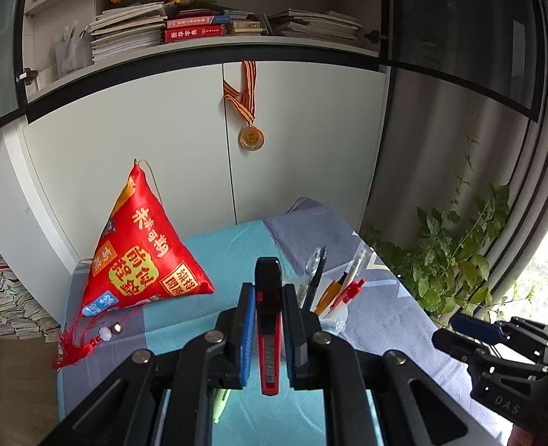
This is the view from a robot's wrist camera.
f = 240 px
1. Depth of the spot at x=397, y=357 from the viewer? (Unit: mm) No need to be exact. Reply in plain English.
63 mm from the camera.
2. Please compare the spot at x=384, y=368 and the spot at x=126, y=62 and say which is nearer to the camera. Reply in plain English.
The spot at x=384, y=368 is nearer.
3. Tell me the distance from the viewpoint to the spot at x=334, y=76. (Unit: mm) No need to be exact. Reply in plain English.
564 mm, roughly.
